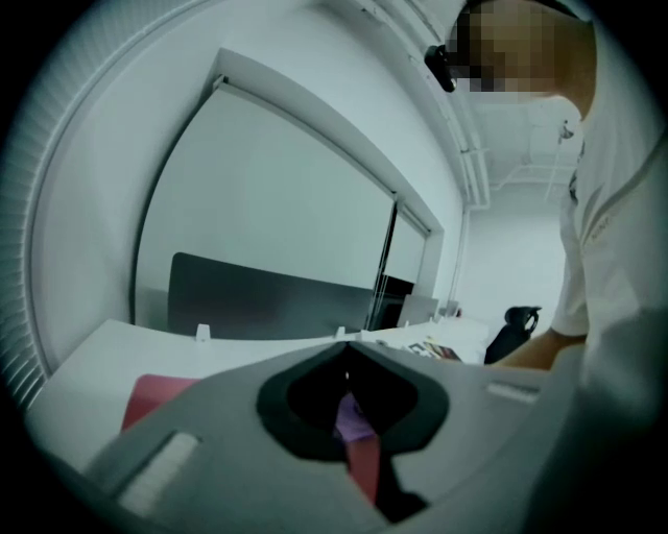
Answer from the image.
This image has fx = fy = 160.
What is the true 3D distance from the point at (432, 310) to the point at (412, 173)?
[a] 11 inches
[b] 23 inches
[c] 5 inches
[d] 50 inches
d

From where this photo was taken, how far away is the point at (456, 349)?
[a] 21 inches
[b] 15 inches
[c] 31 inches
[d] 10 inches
c

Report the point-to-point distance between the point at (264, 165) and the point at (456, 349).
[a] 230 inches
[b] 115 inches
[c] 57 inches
c

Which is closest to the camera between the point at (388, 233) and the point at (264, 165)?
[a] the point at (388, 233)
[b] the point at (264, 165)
b

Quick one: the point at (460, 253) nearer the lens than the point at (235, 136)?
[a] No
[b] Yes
a

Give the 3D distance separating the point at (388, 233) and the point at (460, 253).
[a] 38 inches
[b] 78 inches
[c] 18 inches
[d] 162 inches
b

